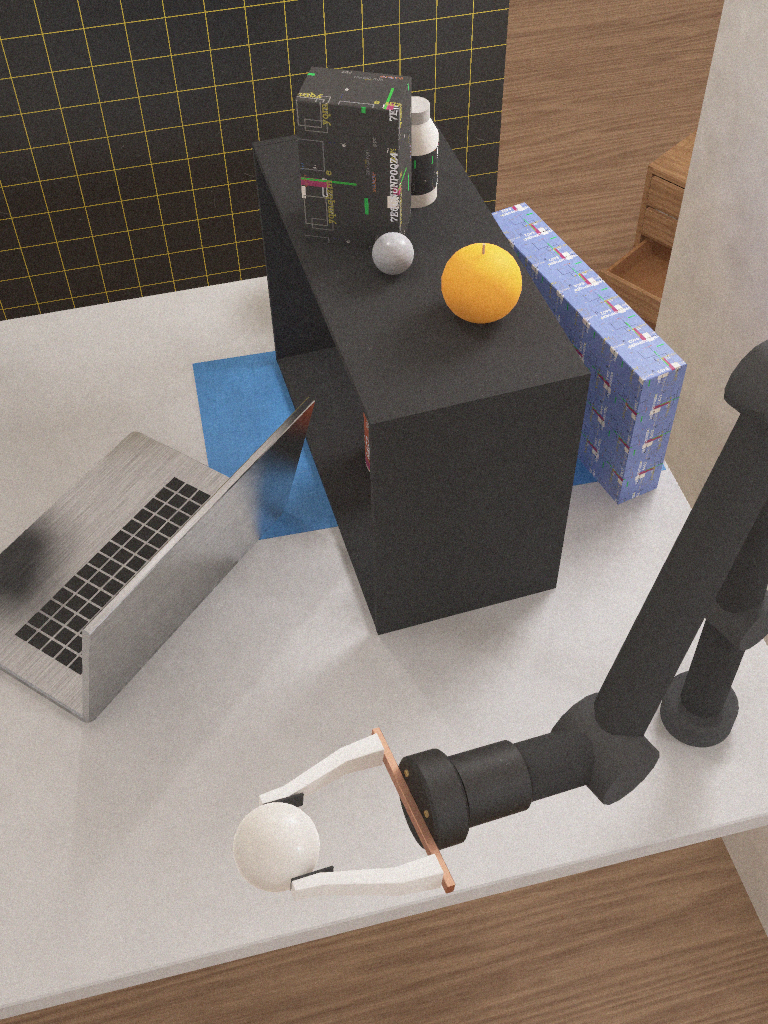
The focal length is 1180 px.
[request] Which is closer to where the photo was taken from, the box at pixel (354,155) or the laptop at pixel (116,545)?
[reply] box
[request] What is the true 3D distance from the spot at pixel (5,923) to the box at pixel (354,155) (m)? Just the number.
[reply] 0.76
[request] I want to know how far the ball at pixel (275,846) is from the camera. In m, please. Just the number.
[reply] 0.75
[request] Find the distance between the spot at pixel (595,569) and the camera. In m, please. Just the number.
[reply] 1.31
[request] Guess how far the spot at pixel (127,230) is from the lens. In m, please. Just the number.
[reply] 1.79
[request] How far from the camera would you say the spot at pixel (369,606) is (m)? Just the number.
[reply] 1.27
